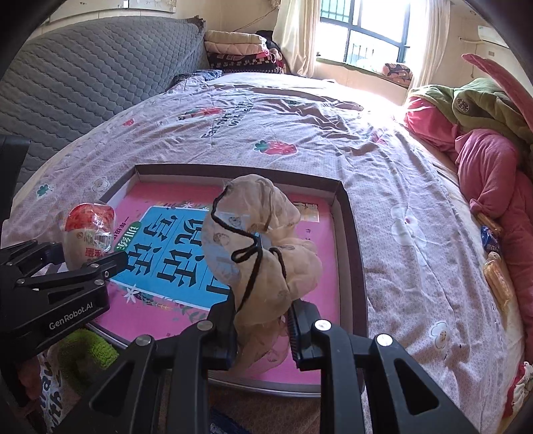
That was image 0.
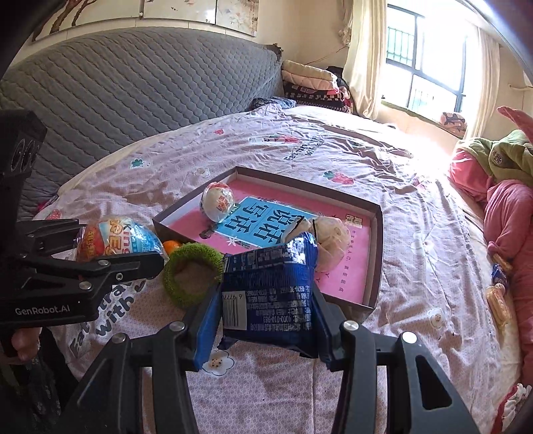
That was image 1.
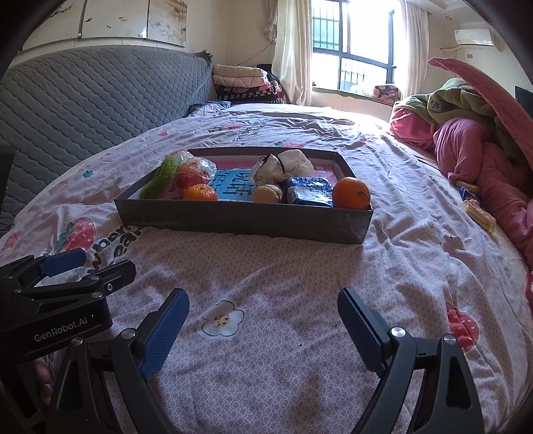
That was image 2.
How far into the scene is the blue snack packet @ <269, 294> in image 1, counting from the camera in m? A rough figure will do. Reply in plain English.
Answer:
It's roughly 0.10 m from the lens.
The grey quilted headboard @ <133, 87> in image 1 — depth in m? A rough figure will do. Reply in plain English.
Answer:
I'd say 0.56 m.
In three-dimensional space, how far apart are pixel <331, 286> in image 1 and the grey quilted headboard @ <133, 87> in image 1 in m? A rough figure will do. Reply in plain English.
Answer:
I get 0.92 m.
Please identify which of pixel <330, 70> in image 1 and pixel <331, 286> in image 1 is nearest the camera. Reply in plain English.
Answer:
Pixel <331, 286> in image 1 is nearer.
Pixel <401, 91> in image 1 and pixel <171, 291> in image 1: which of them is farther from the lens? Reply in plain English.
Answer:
Pixel <401, 91> in image 1, I'd say.
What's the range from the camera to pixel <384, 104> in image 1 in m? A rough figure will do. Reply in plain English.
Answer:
Looks like 2.09 m.
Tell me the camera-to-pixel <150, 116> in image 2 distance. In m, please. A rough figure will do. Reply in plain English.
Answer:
0.88 m.
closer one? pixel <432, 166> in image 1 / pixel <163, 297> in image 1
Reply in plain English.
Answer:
It looks like pixel <163, 297> in image 1 is nearer.
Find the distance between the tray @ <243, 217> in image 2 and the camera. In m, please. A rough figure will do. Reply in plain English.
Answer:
Approximately 0.19 m.
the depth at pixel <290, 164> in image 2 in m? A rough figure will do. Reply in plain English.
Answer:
0.26 m, roughly.
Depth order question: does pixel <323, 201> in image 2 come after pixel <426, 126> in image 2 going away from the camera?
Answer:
no
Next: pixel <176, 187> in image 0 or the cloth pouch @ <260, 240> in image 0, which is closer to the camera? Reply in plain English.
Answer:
That's the cloth pouch @ <260, 240> in image 0.
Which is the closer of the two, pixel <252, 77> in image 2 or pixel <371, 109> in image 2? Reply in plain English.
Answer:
I'd say pixel <252, 77> in image 2.
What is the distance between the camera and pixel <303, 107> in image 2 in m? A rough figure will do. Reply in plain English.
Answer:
1.41 m or so.
